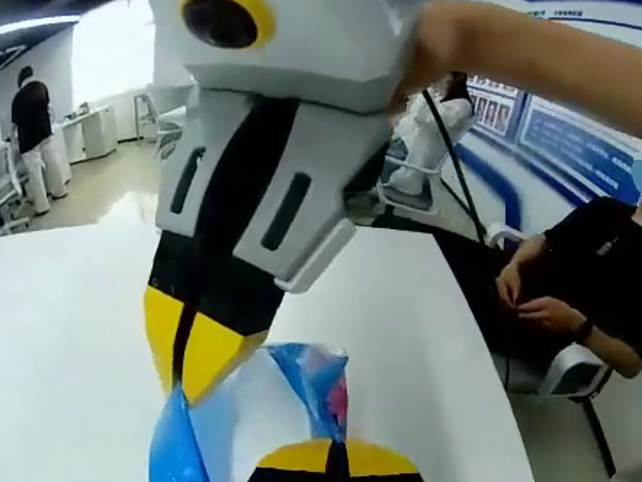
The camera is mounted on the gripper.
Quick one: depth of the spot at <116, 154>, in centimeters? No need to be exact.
About 338 cm.
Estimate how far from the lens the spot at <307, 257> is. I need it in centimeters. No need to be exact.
About 9 cm.
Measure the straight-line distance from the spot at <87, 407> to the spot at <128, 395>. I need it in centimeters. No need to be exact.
About 5 cm.
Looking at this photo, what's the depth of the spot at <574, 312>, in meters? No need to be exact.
About 0.53 m.
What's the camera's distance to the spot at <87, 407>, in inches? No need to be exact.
About 8 in.
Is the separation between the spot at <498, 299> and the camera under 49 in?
Yes.
